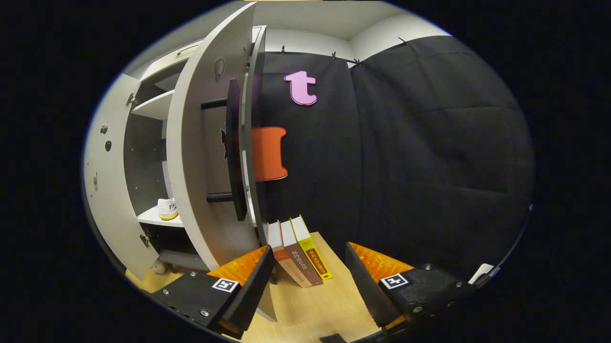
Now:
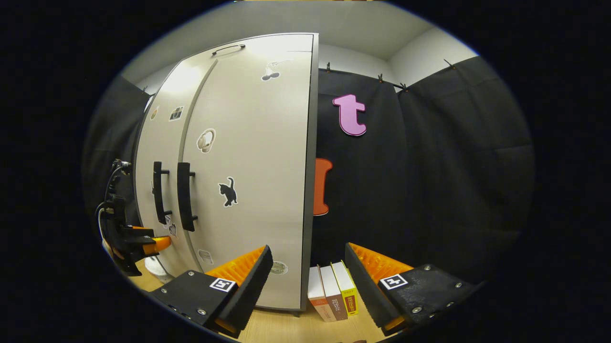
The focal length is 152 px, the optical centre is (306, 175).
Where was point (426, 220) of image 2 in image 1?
[387, 181]
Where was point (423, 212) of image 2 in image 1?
[383, 173]
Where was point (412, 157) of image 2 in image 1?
[365, 122]
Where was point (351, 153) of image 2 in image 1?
[302, 121]
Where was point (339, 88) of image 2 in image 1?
[291, 67]
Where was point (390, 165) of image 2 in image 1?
[343, 130]
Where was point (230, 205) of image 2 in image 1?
hidden
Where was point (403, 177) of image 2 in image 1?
[358, 142]
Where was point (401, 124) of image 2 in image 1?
[353, 92]
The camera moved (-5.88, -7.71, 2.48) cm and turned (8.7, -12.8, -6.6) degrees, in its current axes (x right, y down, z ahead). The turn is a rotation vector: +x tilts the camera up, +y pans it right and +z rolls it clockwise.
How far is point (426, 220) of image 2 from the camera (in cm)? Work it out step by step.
Same point in image 1: (387, 181)
Lens distortion: too large to triangulate
Depth ≈ 62.5 cm
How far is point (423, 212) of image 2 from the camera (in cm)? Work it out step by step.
Same point in image 1: (383, 173)
Lens distortion: too large to triangulate
Depth ≈ 66.0 cm
